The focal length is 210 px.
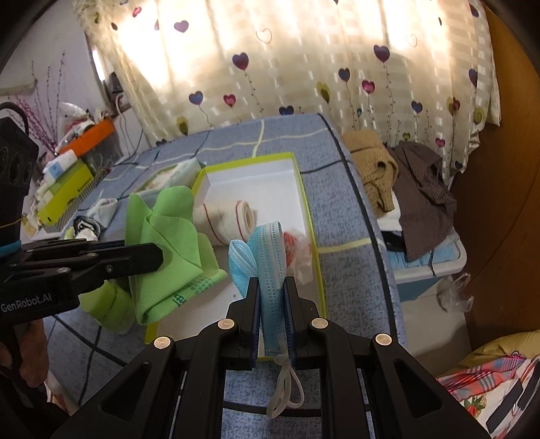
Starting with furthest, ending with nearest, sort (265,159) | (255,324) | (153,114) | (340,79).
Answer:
1. (153,114)
2. (340,79)
3. (265,159)
4. (255,324)

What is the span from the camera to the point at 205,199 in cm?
31.9

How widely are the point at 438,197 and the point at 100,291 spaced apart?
0.80 meters

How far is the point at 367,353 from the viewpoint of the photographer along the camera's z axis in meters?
0.06

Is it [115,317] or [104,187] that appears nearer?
[115,317]

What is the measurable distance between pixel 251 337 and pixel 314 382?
0.10 metres

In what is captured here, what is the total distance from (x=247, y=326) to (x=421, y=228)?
0.63m

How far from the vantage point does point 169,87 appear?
50.8cm

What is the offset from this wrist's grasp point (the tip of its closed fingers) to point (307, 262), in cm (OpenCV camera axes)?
(3.2, -0.8, 4.5)

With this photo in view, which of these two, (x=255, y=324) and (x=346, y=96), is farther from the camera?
(x=346, y=96)

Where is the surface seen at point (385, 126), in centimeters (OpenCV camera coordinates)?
(42.9, -37.9, 60.8)

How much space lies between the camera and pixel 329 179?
28.8cm

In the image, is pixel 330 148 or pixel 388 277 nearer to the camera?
pixel 388 277

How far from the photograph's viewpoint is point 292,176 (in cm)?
31.7

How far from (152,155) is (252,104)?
371mm

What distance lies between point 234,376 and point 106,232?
0.37 metres

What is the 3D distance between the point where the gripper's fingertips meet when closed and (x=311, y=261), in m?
0.06

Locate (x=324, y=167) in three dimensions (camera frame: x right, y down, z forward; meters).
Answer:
(0.087, -0.097, 0.309)

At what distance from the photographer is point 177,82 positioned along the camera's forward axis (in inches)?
19.61

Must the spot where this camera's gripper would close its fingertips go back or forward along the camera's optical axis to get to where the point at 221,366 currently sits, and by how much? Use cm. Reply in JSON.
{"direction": "back", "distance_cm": 6.5}

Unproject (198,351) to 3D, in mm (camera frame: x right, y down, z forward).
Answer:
(-25, 43, 61)

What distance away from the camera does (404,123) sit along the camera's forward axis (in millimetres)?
583

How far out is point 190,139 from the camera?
57.1 cm

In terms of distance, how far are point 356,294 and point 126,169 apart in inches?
28.91

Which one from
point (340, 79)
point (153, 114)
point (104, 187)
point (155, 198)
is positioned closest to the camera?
point (155, 198)

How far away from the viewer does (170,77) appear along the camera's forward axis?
0.48 metres

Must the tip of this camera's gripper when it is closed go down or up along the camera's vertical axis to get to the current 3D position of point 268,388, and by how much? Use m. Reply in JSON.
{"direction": "down", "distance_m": 0.090}
